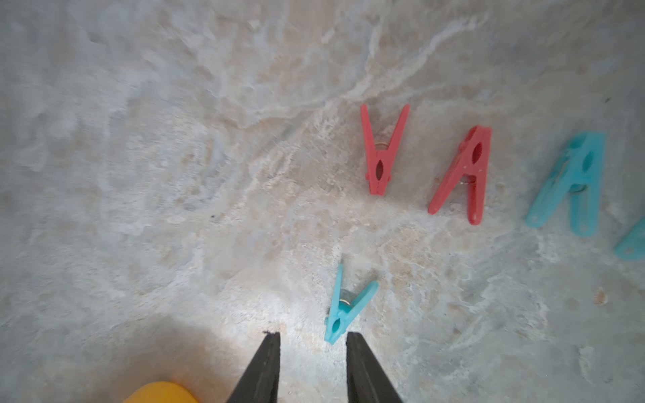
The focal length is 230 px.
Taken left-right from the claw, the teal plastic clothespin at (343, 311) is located 2 centimetres to the right.
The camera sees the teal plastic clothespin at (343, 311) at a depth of 16 centimetres.
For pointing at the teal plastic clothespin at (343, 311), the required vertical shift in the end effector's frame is down.
